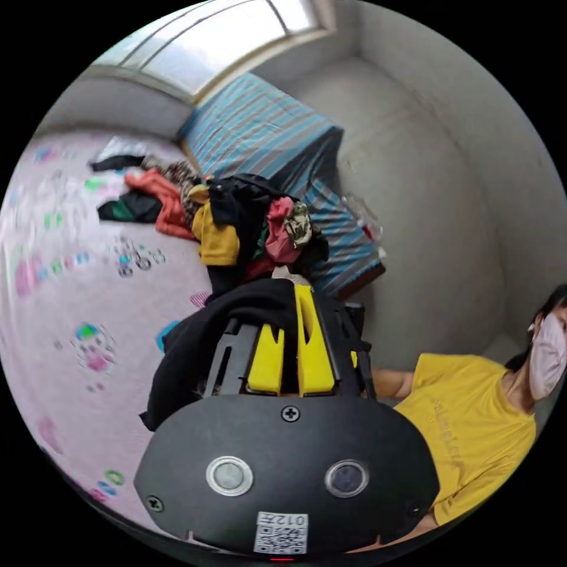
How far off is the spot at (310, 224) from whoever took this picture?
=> Looks like 35.5 inches.
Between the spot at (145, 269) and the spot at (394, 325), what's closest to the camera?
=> The spot at (145, 269), by the look of it.
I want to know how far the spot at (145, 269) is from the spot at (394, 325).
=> Approximately 110.1 inches.
